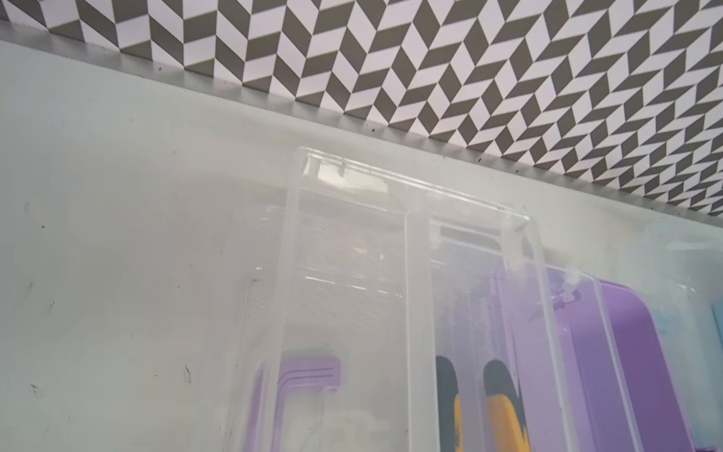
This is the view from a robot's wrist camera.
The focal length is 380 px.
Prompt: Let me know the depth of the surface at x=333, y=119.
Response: The surface at x=333, y=119 sits about 40.3 cm away.

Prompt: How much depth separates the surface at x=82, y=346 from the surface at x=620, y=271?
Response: Depth difference is 28.6 cm.

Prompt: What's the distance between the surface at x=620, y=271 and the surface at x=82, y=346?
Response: Straight line: 55.6 cm.

